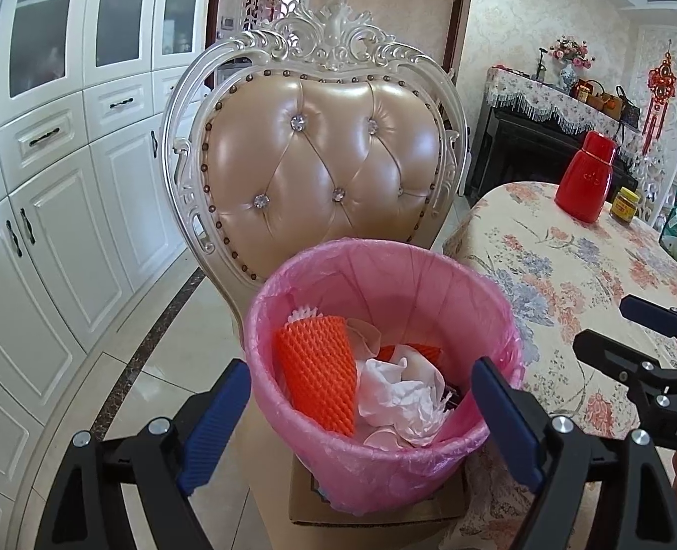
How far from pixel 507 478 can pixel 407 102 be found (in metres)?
0.56

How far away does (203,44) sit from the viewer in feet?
3.80

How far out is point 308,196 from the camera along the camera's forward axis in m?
0.46

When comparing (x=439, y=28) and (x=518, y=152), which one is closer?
(x=518, y=152)

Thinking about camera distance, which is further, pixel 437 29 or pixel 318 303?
pixel 437 29

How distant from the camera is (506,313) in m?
0.25

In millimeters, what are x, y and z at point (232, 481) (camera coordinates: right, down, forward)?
(-322, 597, 719)

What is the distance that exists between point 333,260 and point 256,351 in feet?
0.47

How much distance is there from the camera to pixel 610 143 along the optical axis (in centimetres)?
48.5

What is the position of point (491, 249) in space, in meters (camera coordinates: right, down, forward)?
(0.231, -0.040, 0.430)

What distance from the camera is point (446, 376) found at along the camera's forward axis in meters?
0.34

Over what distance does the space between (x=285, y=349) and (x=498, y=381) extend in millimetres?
218

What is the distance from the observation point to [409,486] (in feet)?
0.57

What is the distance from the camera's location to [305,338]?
0.28 metres

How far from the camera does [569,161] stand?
1.86 meters

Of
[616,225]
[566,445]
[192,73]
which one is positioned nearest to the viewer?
[566,445]

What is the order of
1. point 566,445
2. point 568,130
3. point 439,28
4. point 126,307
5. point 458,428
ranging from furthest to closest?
1. point 439,28
2. point 568,130
3. point 126,307
4. point 458,428
5. point 566,445

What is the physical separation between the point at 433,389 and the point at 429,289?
0.383 ft

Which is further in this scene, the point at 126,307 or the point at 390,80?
the point at 126,307

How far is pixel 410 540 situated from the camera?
26.7cm

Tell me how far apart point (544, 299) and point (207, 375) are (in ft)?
3.57

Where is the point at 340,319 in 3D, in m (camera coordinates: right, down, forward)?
(0.002, 0.045, 0.311)

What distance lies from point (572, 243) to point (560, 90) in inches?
92.46
